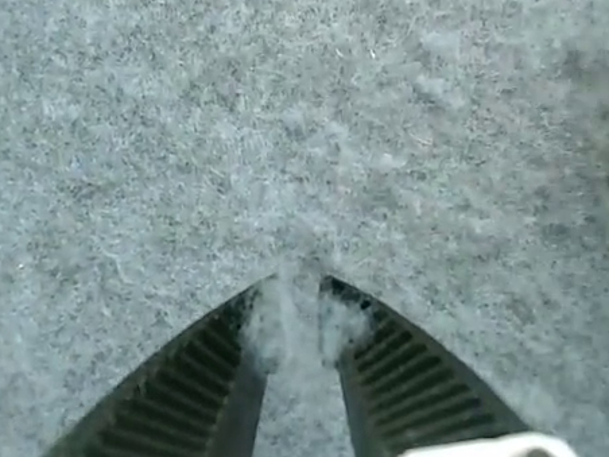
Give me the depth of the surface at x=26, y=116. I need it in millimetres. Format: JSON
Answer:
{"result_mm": 180}
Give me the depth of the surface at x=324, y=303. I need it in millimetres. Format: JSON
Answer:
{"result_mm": 128}
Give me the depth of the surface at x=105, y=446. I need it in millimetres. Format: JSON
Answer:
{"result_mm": 86}
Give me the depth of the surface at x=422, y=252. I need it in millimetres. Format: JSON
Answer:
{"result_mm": 155}
